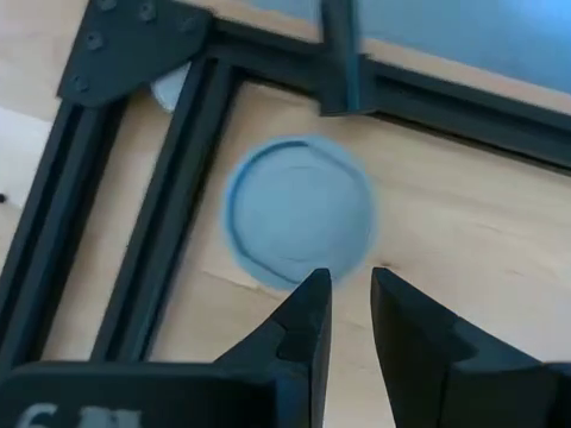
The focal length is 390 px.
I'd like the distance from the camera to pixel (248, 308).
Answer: 193 mm
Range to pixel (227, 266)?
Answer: 196 mm
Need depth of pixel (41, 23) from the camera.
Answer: 212 mm
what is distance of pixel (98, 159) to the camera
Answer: 201 mm
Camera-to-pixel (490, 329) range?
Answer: 176 mm
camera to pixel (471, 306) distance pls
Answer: 178 mm
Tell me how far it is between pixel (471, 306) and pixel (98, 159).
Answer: 199 mm
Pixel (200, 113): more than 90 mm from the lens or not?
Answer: yes
